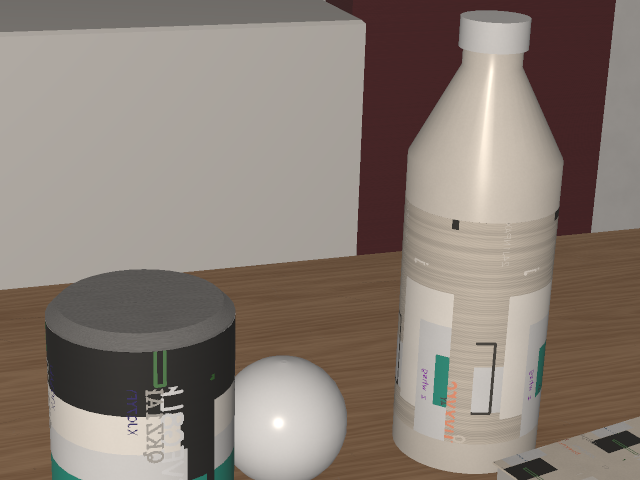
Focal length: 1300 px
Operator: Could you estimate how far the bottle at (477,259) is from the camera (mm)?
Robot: approximately 554 mm
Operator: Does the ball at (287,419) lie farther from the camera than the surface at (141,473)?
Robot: yep
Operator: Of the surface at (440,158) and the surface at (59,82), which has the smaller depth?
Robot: the surface at (440,158)
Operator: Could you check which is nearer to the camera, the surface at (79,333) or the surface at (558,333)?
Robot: the surface at (79,333)
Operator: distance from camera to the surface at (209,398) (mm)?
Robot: approximately 444 mm
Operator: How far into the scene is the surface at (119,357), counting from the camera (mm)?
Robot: approximately 426 mm
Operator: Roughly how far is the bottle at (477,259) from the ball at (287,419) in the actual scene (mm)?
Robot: approximately 105 mm
